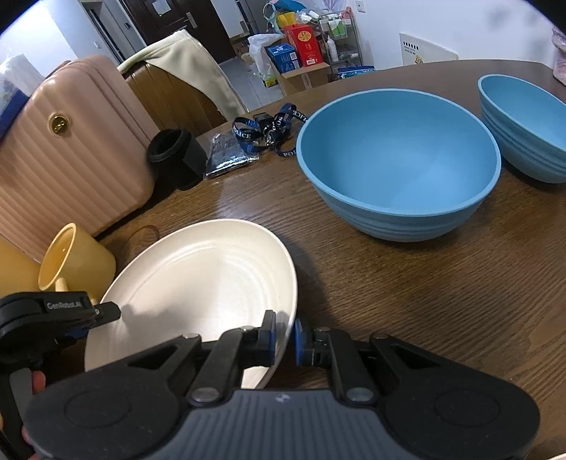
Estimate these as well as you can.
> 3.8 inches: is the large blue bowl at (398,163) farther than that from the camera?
Yes
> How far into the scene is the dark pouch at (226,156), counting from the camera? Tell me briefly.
12 inches or so.
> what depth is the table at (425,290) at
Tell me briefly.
Looks like 7 inches.
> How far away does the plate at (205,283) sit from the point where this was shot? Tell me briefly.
Maybe 8 inches.
